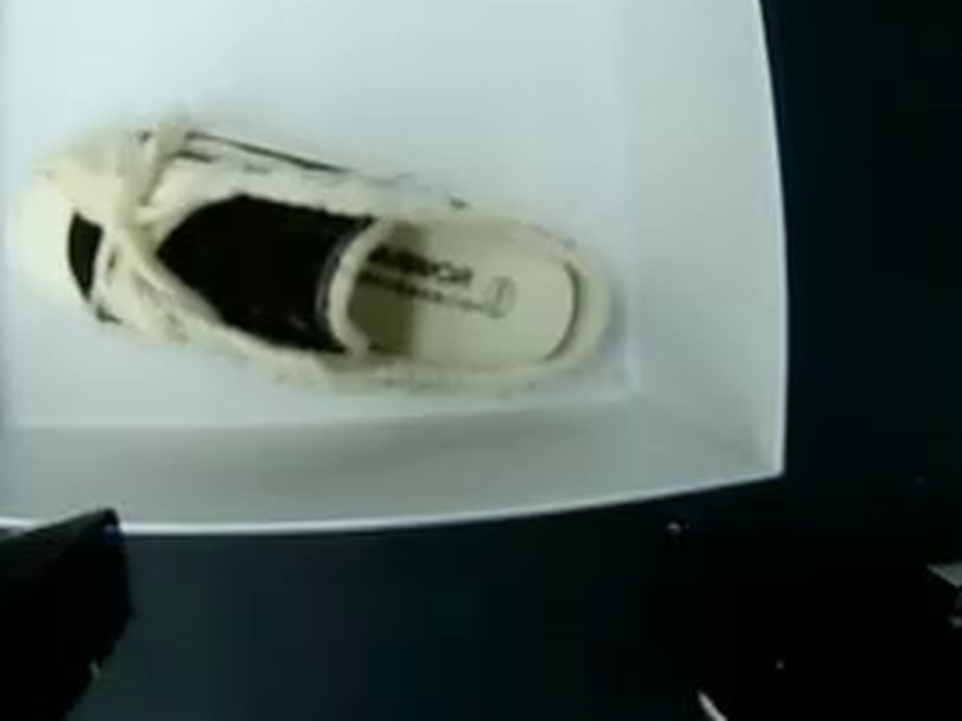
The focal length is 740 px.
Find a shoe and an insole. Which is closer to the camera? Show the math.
Shoe: pixel (309, 267), depth ≈ 27.6 cm
Insole: pixel (449, 292), depth ≈ 31.7 cm
Compare the depths: 27.6 < 31.7
Closer to the camera: shoe
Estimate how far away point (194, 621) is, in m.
0.344
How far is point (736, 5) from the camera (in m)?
0.216
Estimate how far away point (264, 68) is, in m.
0.339
